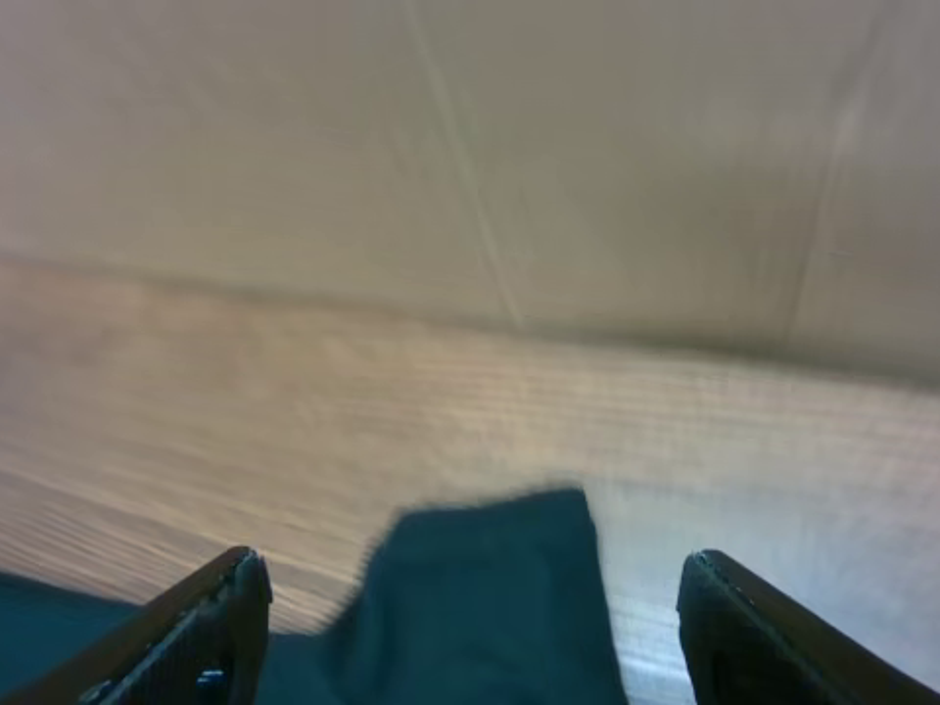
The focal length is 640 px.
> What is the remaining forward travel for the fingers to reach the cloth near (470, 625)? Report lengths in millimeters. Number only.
134
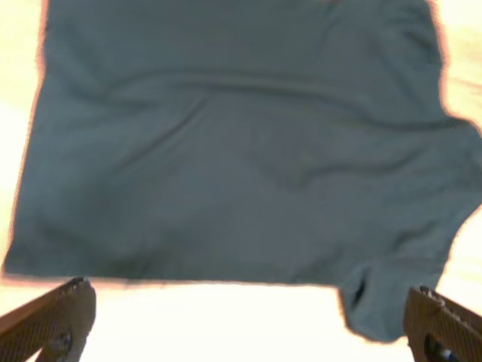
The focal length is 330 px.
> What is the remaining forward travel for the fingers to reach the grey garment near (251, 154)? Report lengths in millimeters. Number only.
321
